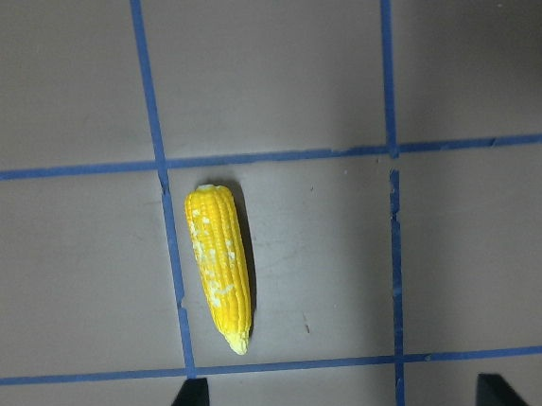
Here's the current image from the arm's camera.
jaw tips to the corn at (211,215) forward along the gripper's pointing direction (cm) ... 26
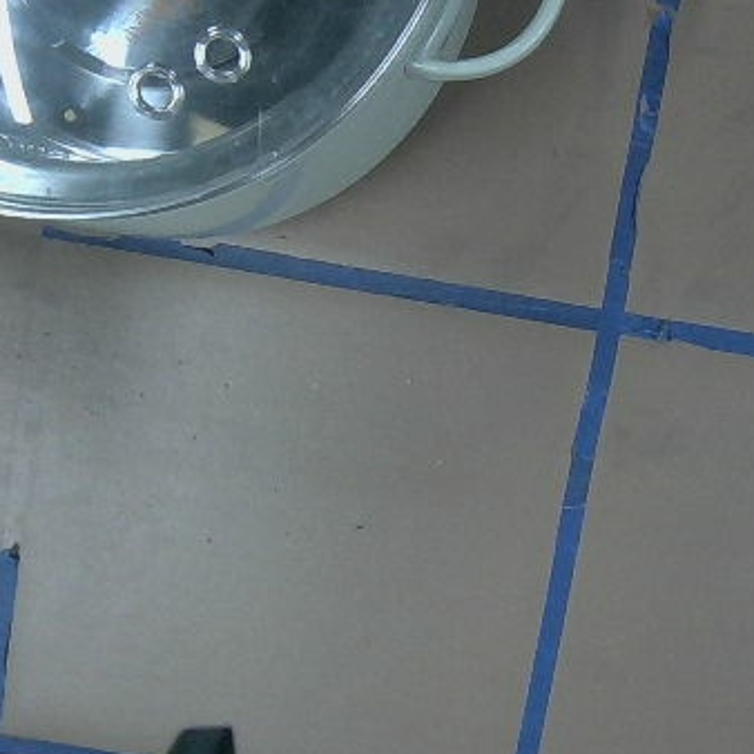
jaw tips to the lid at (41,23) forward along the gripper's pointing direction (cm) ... 22
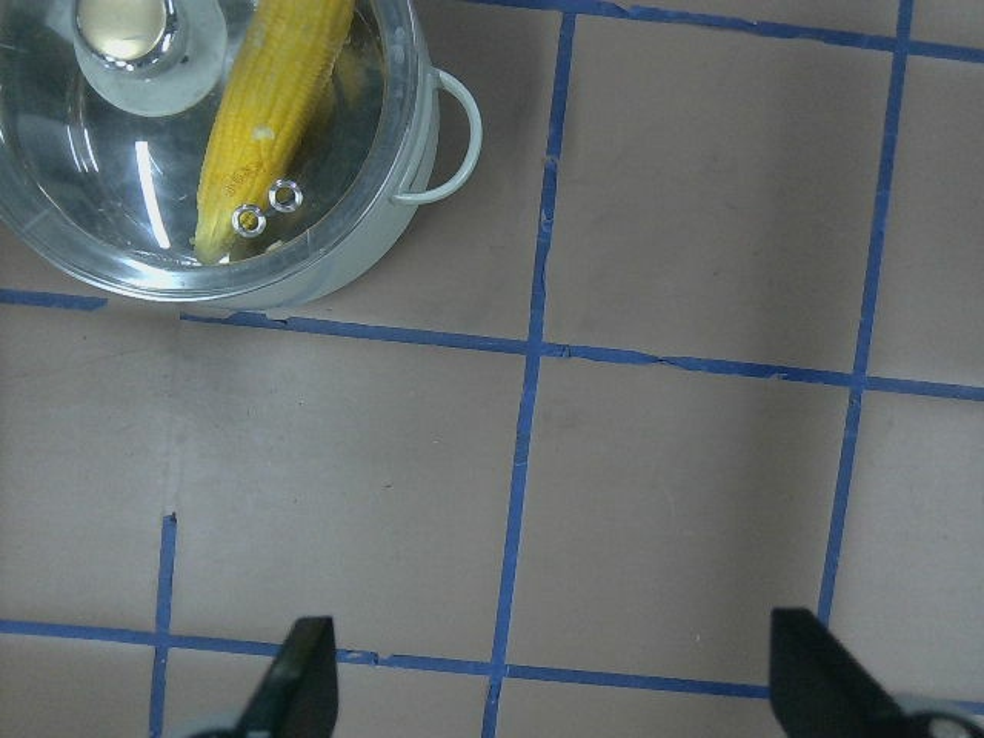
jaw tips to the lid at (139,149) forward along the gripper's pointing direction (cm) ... 28
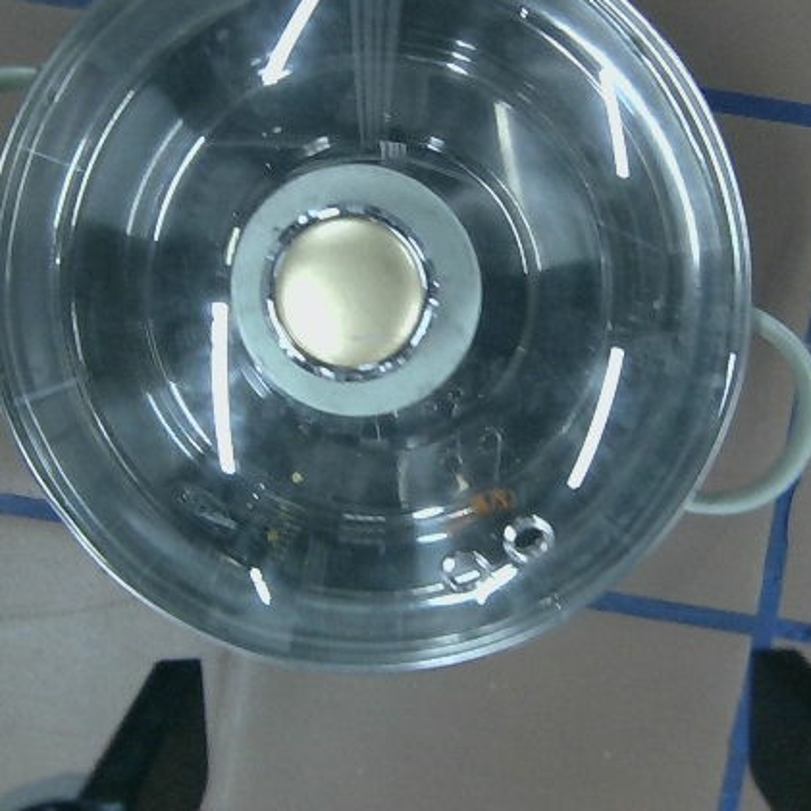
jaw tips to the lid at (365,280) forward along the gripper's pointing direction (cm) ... 7
